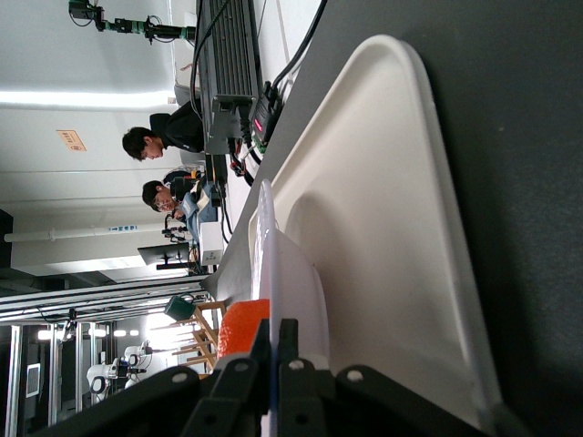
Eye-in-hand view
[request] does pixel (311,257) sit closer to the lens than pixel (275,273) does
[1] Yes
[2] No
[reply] 2
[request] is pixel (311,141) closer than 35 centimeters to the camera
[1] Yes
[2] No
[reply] 1
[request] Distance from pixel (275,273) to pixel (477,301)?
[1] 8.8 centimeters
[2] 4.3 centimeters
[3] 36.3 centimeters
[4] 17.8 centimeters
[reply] 1
